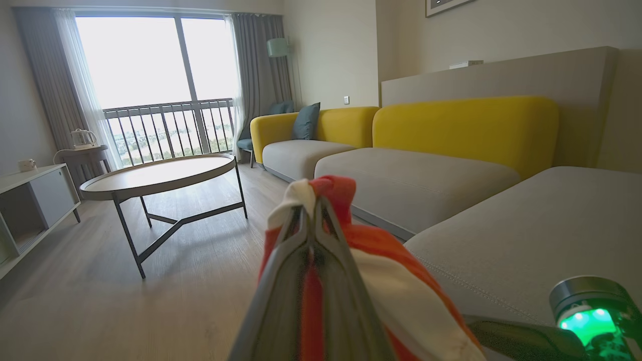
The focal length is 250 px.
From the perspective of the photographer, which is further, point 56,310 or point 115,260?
point 115,260

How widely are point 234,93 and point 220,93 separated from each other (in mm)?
208

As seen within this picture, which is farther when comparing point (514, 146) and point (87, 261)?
point (87, 261)

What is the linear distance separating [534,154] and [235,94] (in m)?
3.329

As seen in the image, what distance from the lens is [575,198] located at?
0.690 m

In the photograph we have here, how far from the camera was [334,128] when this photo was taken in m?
2.409

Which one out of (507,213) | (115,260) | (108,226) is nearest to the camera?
(507,213)

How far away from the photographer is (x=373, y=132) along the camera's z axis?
1.971m

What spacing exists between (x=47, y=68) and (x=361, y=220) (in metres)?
3.337

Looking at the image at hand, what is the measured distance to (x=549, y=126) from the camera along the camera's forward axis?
1.098 metres

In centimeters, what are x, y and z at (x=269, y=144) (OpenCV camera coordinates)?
(-55.1, -31.3, 272.9)

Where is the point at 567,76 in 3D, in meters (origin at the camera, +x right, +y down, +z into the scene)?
(1.171, -0.454, 1.092)

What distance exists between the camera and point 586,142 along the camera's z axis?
1.082 metres

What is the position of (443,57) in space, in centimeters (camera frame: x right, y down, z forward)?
(98.7, -91.5, 191.5)

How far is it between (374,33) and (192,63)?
242.0 cm

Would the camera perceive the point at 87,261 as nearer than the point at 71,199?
Yes

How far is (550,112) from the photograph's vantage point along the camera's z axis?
1090mm

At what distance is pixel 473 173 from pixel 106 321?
1628 mm

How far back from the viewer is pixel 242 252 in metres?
1.303

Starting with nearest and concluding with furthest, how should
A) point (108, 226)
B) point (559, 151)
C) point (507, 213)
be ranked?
point (507, 213) < point (559, 151) < point (108, 226)

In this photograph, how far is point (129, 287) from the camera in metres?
1.118

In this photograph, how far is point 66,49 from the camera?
2366mm

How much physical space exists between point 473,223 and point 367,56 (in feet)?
6.687
